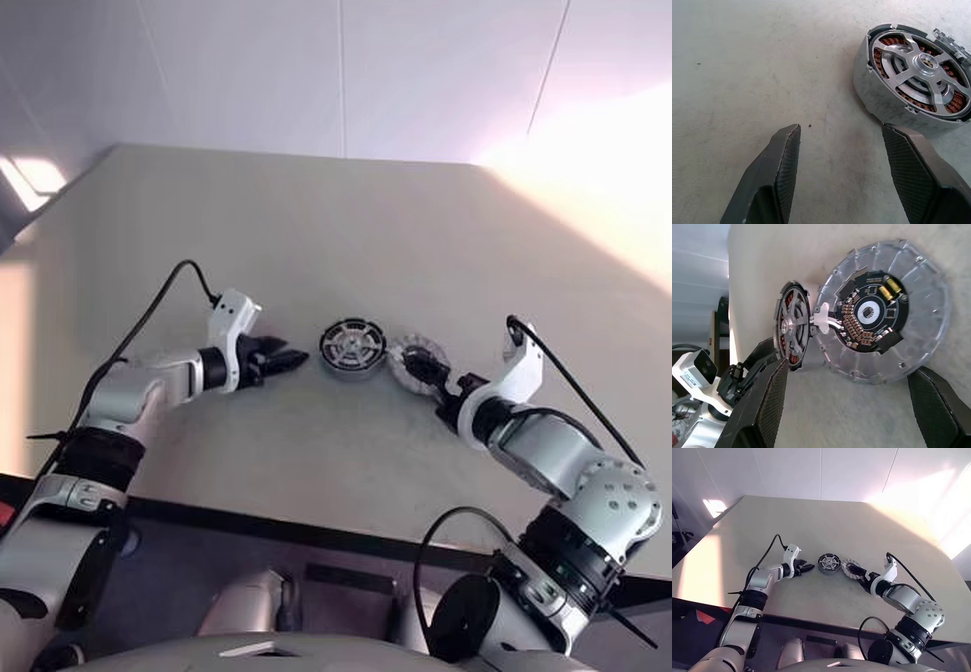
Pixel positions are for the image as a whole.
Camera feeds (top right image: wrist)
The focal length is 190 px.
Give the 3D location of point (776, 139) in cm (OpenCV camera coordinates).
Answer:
(-2.3, 1.4, 9.4)

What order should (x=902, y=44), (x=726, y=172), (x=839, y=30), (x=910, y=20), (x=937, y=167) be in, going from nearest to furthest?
(x=937, y=167) → (x=726, y=172) → (x=902, y=44) → (x=839, y=30) → (x=910, y=20)

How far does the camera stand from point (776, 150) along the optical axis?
8.3cm

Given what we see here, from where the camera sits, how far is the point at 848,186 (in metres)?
0.093

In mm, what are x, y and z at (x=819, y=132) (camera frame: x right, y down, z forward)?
(-1, 11, 107)

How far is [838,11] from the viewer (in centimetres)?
18.6

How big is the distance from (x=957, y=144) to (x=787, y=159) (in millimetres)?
122

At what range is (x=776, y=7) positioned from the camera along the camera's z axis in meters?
0.163

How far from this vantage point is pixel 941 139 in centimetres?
13.0

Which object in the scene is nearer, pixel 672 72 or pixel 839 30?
pixel 672 72

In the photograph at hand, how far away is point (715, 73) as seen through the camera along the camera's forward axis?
112 millimetres

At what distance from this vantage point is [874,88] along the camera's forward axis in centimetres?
10.5

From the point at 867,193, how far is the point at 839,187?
0.016 m

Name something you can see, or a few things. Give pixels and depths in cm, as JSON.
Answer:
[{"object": "spoked rotor", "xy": [921, 70], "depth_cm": 11.7}]

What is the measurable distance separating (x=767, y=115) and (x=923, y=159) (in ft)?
0.261

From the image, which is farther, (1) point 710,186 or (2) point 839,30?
(2) point 839,30

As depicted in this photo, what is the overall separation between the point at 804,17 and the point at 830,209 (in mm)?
154

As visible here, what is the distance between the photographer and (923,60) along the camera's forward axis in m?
0.120
